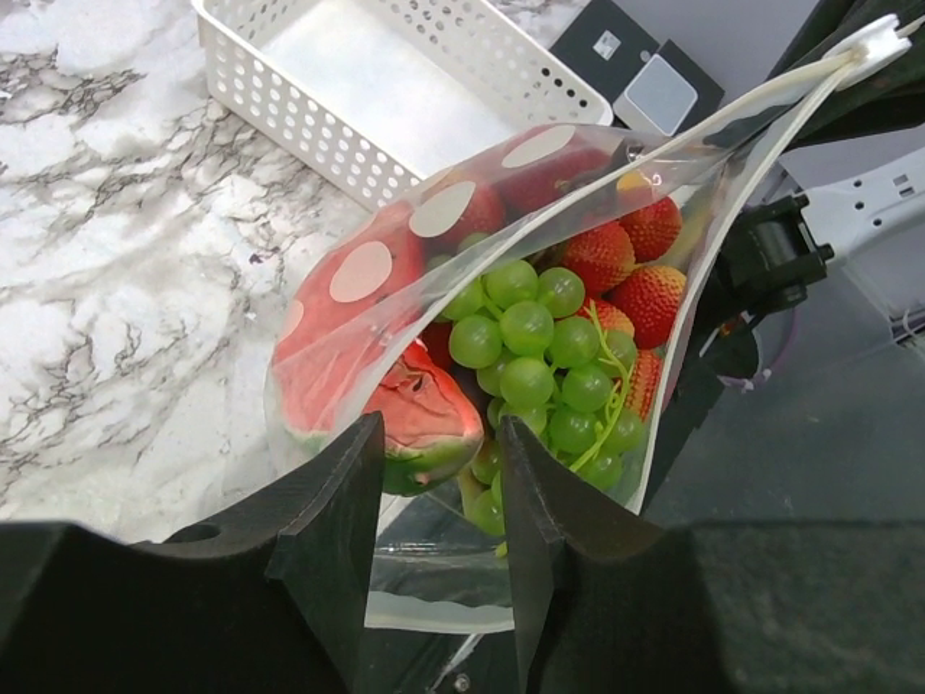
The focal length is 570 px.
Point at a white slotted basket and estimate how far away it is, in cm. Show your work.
Location: (421, 87)
Opposite edges: (224, 104), (609, 104)
Size in pixels = 609 − 224 = 385 px
True size ≈ 32.8 cm
Distance = focal length × true size ÷ size in pixels = 570 × 32.8 ÷ 385 = 48.6 cm
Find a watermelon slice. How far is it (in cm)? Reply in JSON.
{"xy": [421, 411], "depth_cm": 15.4}
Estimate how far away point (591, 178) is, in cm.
17.2
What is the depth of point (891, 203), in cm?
42.4
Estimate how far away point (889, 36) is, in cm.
12.9
